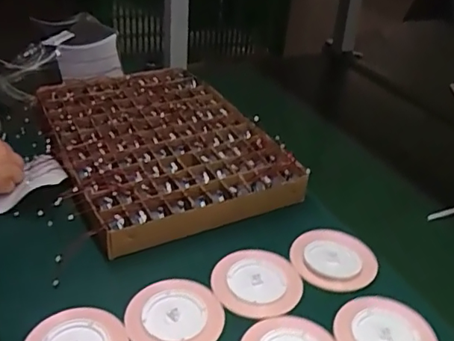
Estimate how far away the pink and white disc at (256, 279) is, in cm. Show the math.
Edge pixels: (210, 285), (303, 285)
Physical size: about 10.6 cm
Size in the image = 303 - 210 = 93 px
Focal length: about 530 px
Depth = focal length * physical size / size in the image = 530 * 10.6 / 93 = 60.4 cm
